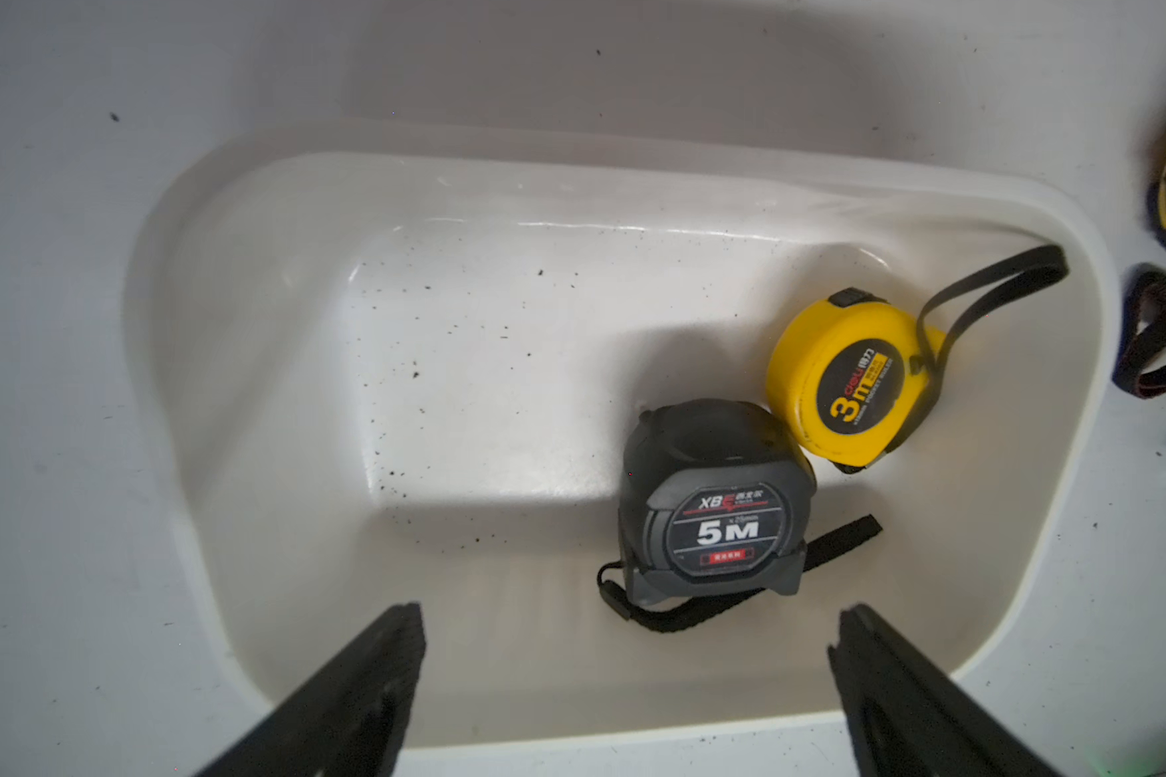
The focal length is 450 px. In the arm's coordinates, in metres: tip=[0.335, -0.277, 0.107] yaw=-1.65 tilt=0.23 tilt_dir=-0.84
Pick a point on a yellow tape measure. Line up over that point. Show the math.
Yellow tape measure: pixel (852, 373)
Going straight down, the gripper lands at: (594, 431)
Gap right in the picture ≈ 0.090 m
Gap up in the picture ≈ 0.027 m
Picture right, in the arm's axes = (cos(yaw), sin(yaw)) = (cos(-1.65), sin(-1.65)) = (-0.079, -0.997)
Picture up, in the arm's axes = (-sin(yaw), cos(yaw)) = (0.997, -0.079)
Move = gap right × picture right + gap up × picture up = 0.090 × (-0.079, -0.997) + 0.027 × (0.997, -0.079) = (0.020, -0.092) m
Target = tip + move = (0.335, -0.277) + (0.020, -0.092) = (0.355, -0.369) m
Length of the move = √(0.020² + (-0.092)²) = 0.094 m
Already lined up (within 0.02 m)? 0.094 ≥ 0.02, so no
